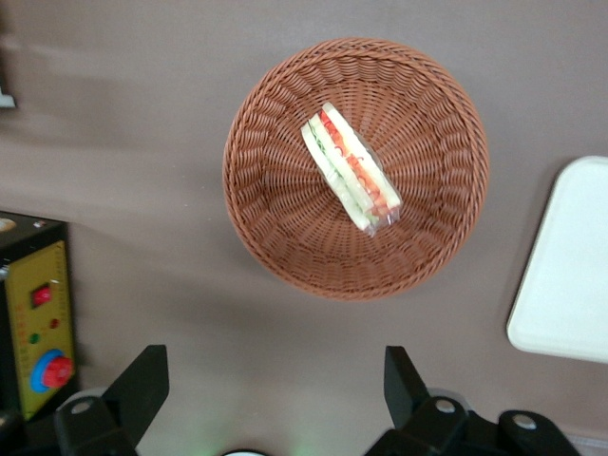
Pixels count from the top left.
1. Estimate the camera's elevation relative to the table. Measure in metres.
0.466 m.
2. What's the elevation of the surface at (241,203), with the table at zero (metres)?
0.047 m.
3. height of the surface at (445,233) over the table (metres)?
0.044 m.
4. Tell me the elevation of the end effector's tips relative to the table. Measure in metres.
0.329 m.
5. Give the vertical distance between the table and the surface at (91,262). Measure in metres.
0.000 m.
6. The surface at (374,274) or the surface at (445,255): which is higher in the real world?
The surface at (445,255).
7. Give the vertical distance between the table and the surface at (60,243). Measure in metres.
0.022 m.
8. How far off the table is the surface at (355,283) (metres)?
0.042 m.
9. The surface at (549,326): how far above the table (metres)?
0.000 m.
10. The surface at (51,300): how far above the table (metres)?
0.051 m.
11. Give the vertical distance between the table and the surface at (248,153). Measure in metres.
0.036 m.
